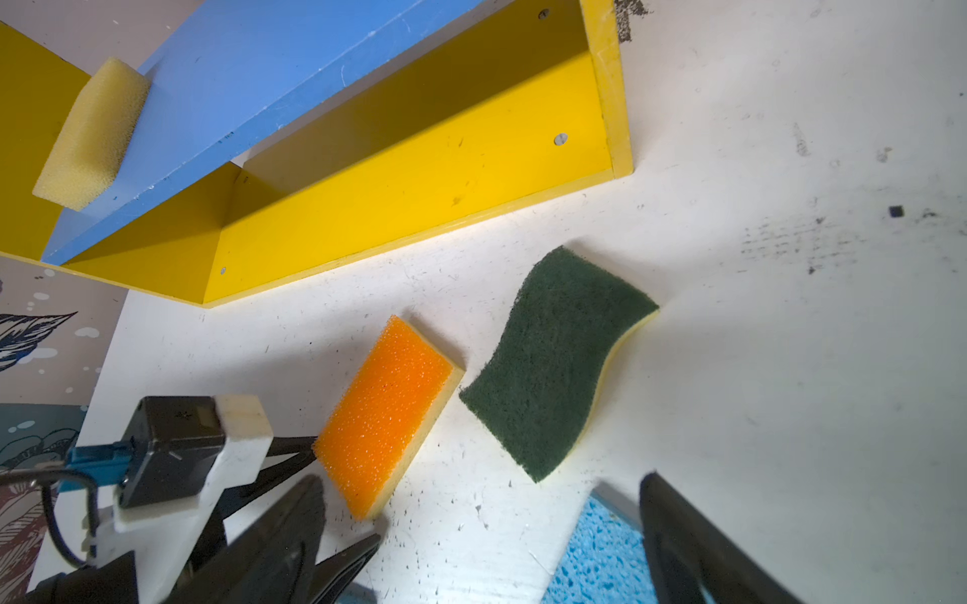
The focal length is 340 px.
Which of the orange-topped sponge at (398, 395) and the wavy dark-green-on-yellow sponge at (575, 311) is the camera farther from? -> The orange-topped sponge
Give me the longest visible dimension of the orange-topped sponge at (398, 395). Give it in inches. Don't use digits. -> Five inches
The wavy dark-green-on-yellow sponge at (575, 311) less wide than 6 inches? Write 1 for yes and 0 for no. -> 1
Along its longest axis, how long is the wavy dark-green-on-yellow sponge at (575, 311) (inches)? Don't use digits. -> Four inches
Estimate how far the wavy dark-green-on-yellow sponge at (575, 311) lies from the orange-topped sponge at (398, 395) in the physical scene. Give it in inches. Don't use digits. -> Five inches
